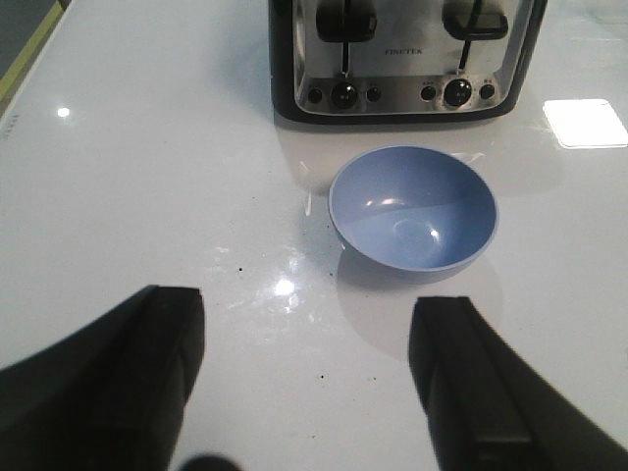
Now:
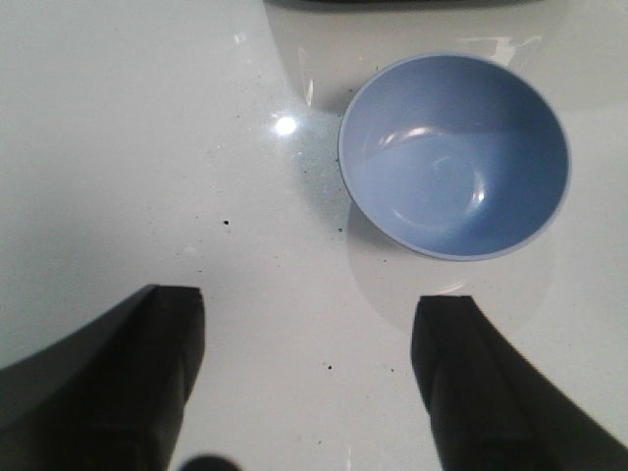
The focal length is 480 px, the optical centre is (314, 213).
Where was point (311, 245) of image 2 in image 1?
[307, 285]
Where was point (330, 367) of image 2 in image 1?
[322, 376]
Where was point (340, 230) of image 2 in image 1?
[330, 274]
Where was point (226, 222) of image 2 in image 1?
[240, 269]
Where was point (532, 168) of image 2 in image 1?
[473, 220]
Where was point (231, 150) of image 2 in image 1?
[246, 220]
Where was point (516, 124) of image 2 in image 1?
[460, 193]
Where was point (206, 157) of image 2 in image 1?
[227, 224]
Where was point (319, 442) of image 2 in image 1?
[312, 438]
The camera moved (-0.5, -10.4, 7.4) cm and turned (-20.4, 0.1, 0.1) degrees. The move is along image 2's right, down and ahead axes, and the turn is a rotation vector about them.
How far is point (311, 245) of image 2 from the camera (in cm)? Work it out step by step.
Match in image 1: (307, 285)
Lens distortion: small
Without the rotation = (307, 285) rotated by (20.4, -0.1, -0.1) degrees = (306, 112)
Shift in y = 112 - 245 = -133 px
Pixels from centre = 112 - 213 = -101 px
Depth = (focal length * move down - pixels from centre * move ahead) / shift = (480 * (-10.4) - (-101) * 7.4) / (-133) = (-4992 - (-747.4)) / (-133) = -4244.6 / (-133) = 31.9 cm
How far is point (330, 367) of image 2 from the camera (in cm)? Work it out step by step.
Match in image 1: (322, 376)
Lens distortion: small
Without the rotation = (322, 376) rotated by (20.4, -0.1, -0.1) degrees = (321, 199)
Shift in y = 199 - 367 = -168 px
Pixels from centre = 199 - 213 = -14 px
Depth = (focal length * move down - pixels from centre * move ahead) / shift = (480 * (-10.4) - (-14) * 7.4) / (-168) = (-4992 - (-103.6)) / (-168) = -4888.4 / (-168) = 29.1 cm
